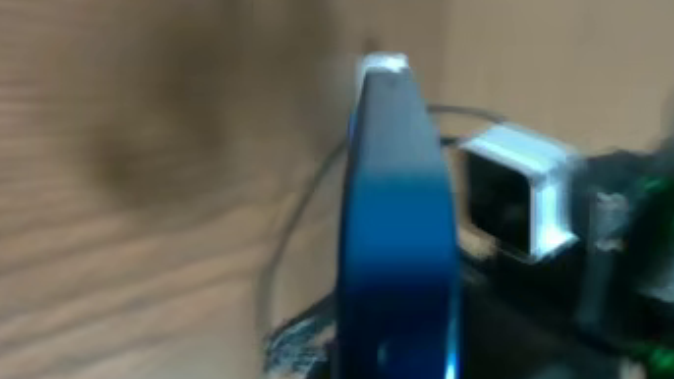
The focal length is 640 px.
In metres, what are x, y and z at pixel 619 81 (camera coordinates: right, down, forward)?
(0.400, -0.152, 0.868)

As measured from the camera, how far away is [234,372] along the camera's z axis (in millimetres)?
379

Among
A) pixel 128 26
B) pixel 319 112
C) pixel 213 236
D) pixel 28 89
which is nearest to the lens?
pixel 28 89

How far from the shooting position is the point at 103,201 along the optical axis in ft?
0.835

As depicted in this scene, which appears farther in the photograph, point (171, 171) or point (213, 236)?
point (213, 236)

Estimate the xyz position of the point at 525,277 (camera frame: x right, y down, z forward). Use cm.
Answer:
(8.3, 3.9, 27.7)

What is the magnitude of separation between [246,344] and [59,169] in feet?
0.635

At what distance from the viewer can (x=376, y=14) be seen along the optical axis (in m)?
0.594

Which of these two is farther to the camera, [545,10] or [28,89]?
[545,10]

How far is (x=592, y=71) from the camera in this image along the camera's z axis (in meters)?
0.879

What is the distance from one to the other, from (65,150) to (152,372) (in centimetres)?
11.7

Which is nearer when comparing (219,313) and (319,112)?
(219,313)

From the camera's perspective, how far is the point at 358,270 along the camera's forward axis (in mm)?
61

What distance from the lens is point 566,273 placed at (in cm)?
26.8

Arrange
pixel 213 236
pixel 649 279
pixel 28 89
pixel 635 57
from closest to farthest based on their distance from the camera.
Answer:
pixel 28 89, pixel 649 279, pixel 213 236, pixel 635 57

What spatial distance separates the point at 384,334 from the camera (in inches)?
2.39

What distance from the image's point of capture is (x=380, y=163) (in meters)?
0.069

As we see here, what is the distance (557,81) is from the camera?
89.7 cm

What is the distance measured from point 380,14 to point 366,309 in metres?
0.570

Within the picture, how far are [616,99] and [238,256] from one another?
697mm

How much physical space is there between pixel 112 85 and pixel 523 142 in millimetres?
160

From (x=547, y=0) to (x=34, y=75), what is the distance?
81.6cm

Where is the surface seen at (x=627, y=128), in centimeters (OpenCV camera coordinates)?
(41.3, -8.6, 87.4)
